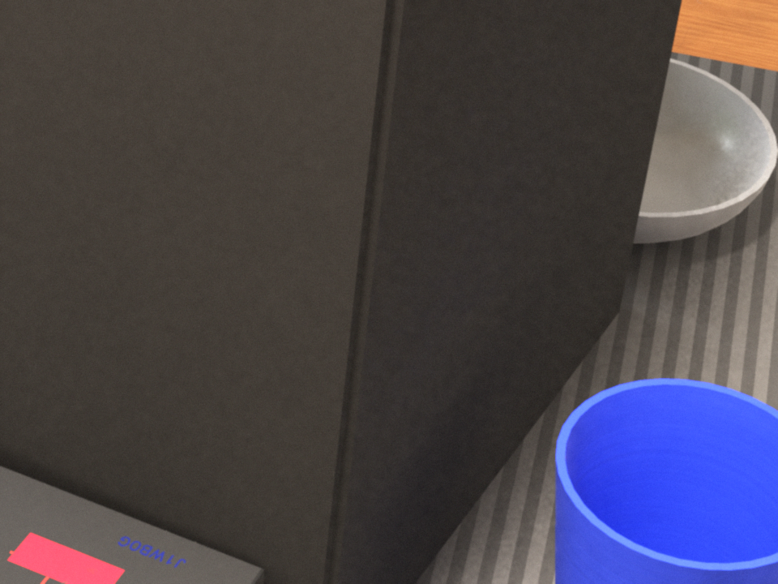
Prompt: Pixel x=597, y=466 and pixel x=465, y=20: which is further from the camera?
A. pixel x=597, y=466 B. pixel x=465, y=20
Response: A

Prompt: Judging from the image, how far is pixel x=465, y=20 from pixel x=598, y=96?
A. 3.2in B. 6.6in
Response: B

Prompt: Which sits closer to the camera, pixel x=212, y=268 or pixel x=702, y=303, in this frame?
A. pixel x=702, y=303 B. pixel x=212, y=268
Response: B

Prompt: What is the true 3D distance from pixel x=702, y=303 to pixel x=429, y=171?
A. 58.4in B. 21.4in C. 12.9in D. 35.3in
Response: C

